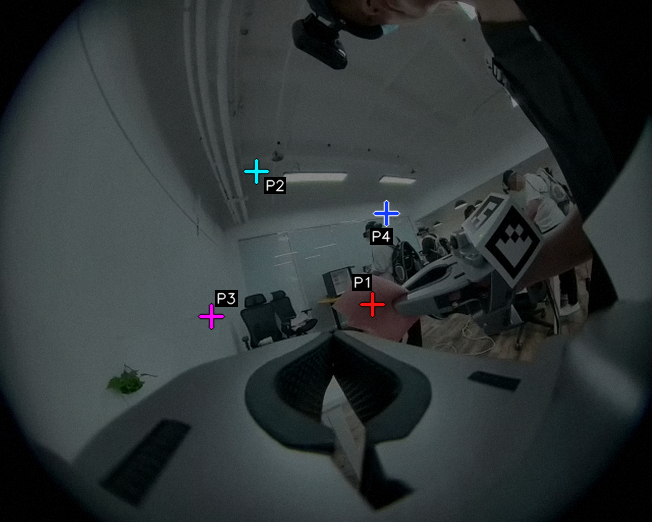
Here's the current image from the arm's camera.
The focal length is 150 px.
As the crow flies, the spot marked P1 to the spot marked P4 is 4.9 m.
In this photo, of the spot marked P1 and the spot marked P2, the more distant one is the spot marked P2.
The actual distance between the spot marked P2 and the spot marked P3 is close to 2.7 m.
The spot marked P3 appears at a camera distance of 1.5 m.
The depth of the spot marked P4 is 4.5 m.
